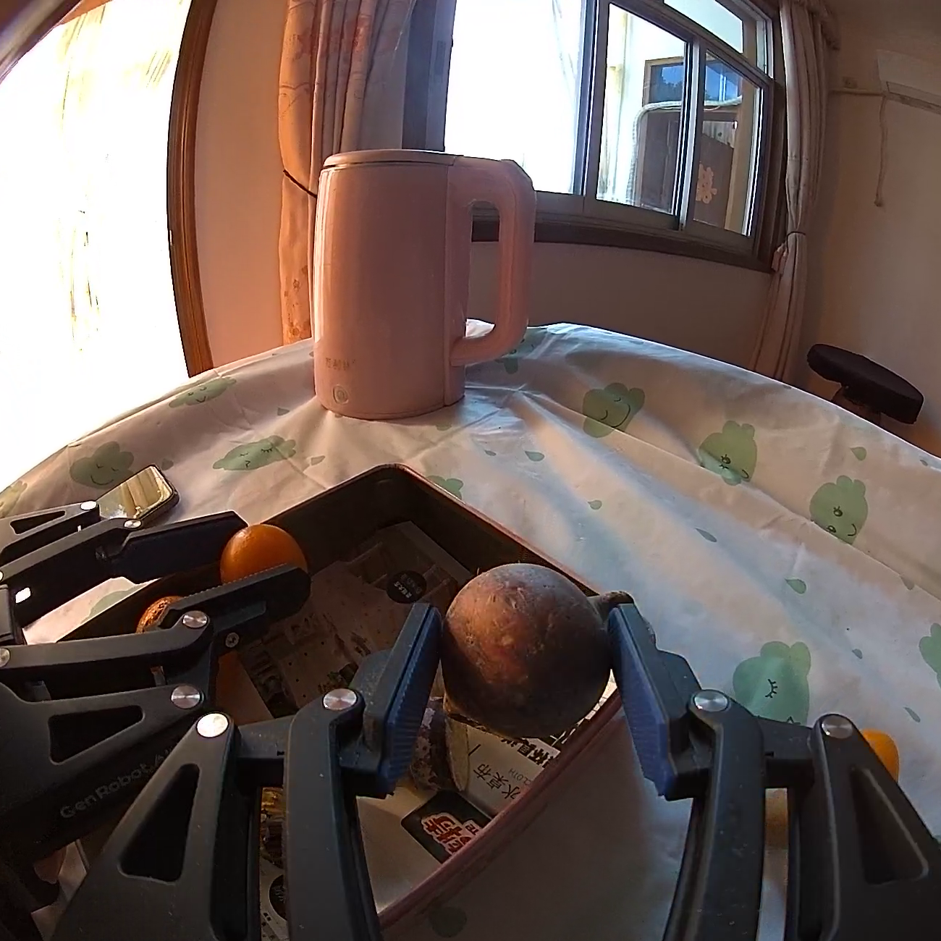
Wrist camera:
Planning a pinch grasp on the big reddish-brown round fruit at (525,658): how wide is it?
Approximately 1.6 in
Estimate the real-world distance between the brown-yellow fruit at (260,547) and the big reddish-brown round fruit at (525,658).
Approximately 3.9 in
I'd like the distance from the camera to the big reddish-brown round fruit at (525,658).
Approximately 3.8 in
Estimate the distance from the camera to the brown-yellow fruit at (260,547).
Approximately 5.2 in
